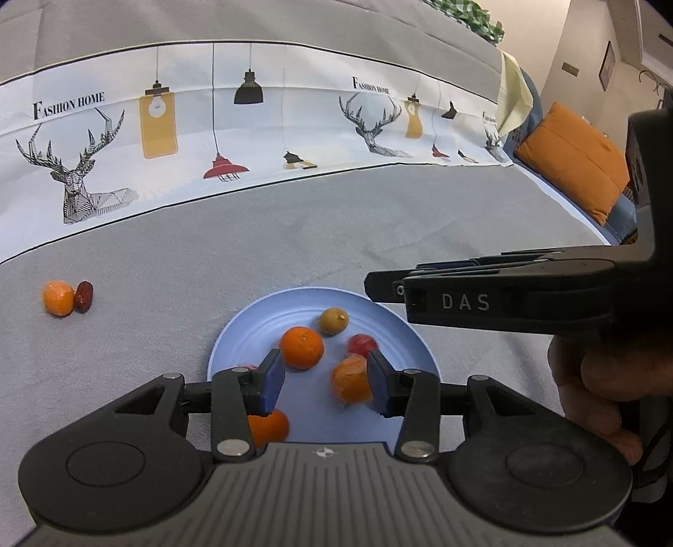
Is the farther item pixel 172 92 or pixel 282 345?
pixel 172 92

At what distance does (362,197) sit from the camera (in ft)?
1.67

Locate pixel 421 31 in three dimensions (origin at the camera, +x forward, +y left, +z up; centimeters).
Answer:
(58.7, -24.0, 64.0)

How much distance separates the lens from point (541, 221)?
666mm

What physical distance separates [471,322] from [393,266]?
11.52 inches

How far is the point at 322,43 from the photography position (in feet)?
1.61

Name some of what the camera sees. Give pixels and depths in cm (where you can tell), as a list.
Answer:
- orange cushion (576, 160): 93.2 cm
- yellow-green fruit (333, 321): 28.5 cm
- light blue plate (379, 312): 30.6 cm
- wrapped orange (351, 379): 22.6 cm
- dark red date (84, 297): 24.2 cm
- red fruit (362, 344)

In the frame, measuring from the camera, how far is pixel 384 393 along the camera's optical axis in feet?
0.33

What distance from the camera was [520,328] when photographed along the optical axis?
0.298 ft

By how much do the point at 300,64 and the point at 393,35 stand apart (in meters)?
0.27

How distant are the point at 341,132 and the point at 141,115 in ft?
1.36

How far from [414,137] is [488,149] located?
0.43m

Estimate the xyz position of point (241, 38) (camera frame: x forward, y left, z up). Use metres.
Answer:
(0.406, 0.151, 0.420)

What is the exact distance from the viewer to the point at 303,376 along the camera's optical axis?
0.851 ft

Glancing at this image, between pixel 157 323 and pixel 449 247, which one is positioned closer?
pixel 157 323

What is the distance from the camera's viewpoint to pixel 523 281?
3.43 inches

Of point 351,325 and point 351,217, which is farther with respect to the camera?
point 351,217

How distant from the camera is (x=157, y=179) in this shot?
0.42m
